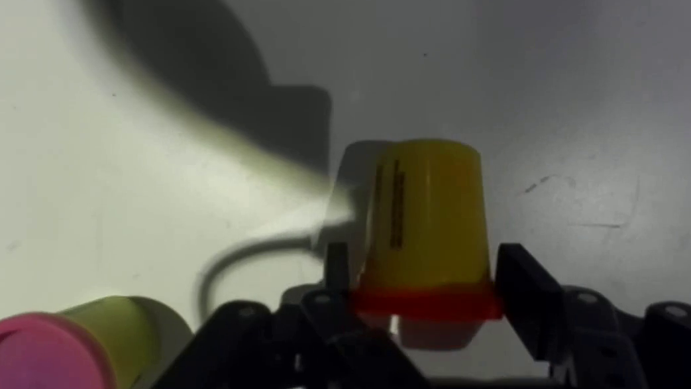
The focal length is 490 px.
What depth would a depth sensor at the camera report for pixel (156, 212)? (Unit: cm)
Pixel (156, 212) sits about 20.2 cm away.
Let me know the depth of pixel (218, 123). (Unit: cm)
I'd say 19.9 cm.
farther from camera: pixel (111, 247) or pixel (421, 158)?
I think pixel (111, 247).
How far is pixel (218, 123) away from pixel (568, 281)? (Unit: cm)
roughly 15.6 cm
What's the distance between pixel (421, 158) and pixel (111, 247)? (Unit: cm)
Looks like 13.5 cm.
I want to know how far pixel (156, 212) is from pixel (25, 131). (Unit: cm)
The distance is about 6.4 cm.
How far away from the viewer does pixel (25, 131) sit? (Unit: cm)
Somewhere near 20.2 cm.
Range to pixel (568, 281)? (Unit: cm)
Close to 19.7 cm.
